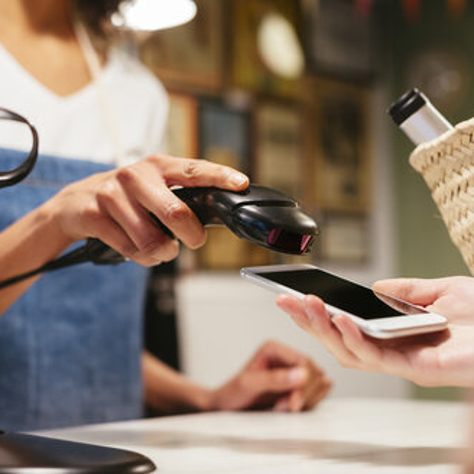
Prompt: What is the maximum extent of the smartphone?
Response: 143 millimeters

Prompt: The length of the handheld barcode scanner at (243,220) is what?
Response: 144 millimeters

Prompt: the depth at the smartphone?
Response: 811 millimeters

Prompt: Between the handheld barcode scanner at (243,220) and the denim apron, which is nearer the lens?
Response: the handheld barcode scanner

